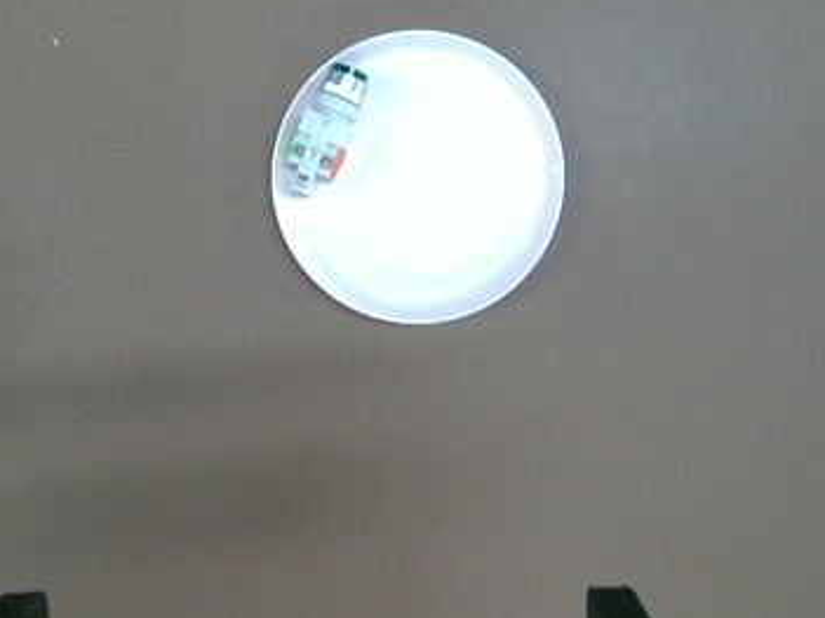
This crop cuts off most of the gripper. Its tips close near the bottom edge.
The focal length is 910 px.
Which way is the plate @ (438,212) from the gripper, left or right?
=> Right.
Still short of the plate @ (438,212) after the jaws advance 20 centimeters straight ahead? Reply YES or NO.
=> YES.
In the gripper frame, how far must I translate up or down so I'm aligned with the plate @ (438,212) (cm)?
=> Up by 5.1 centimeters.
